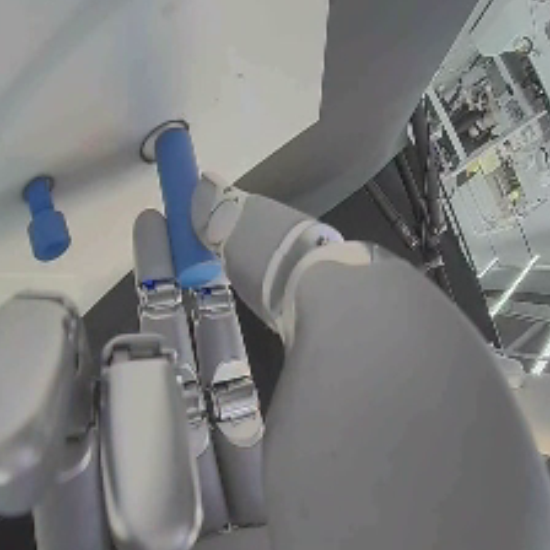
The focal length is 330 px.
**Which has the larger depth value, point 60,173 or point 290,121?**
point 290,121

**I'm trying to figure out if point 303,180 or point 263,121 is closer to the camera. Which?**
point 263,121

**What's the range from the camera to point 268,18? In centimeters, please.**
11.3 cm

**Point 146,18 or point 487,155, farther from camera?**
point 487,155

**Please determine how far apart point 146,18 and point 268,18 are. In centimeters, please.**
5.1 cm

